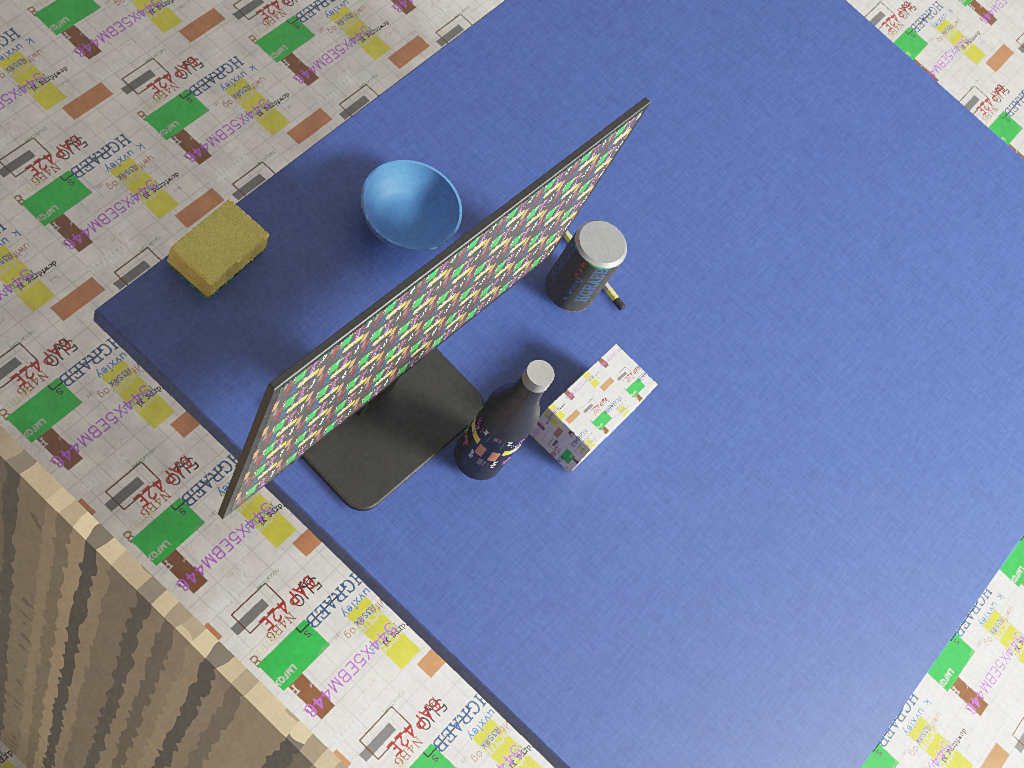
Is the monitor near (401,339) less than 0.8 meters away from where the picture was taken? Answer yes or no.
no
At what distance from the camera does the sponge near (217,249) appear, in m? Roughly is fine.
1.8
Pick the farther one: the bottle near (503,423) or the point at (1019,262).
point at (1019,262)
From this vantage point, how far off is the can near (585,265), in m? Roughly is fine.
1.8
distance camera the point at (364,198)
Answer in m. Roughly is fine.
1.9
